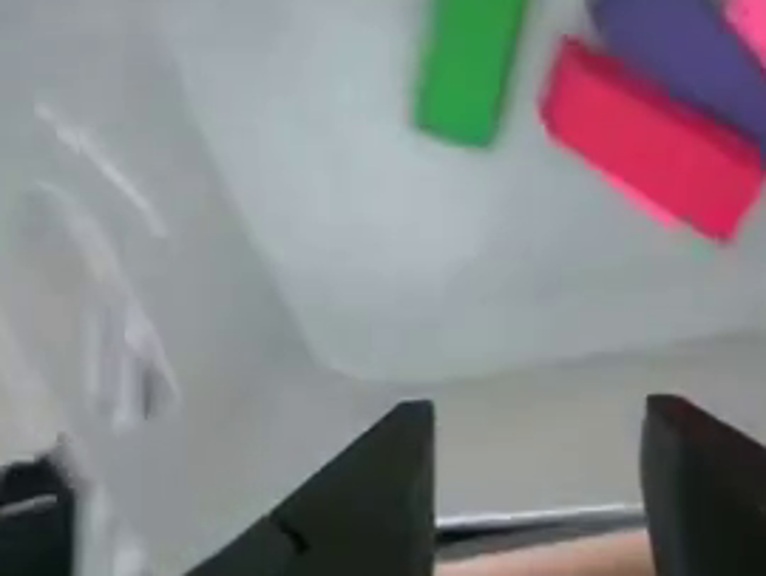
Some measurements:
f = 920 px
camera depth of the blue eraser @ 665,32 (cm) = 17.7
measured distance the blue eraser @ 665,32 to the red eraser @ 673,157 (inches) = 1.0
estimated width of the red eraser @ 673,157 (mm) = 19
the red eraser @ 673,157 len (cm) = 4.6
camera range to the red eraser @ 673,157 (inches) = 7.2
